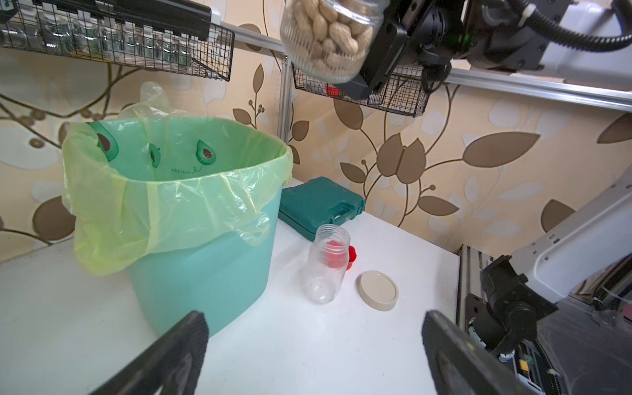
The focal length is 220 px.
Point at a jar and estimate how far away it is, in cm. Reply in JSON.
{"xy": [328, 29], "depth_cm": 18.0}
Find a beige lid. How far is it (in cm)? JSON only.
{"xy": [378, 291], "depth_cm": 44.3}
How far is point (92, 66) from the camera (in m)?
0.413
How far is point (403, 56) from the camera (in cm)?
23.1
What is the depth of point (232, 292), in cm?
31.9
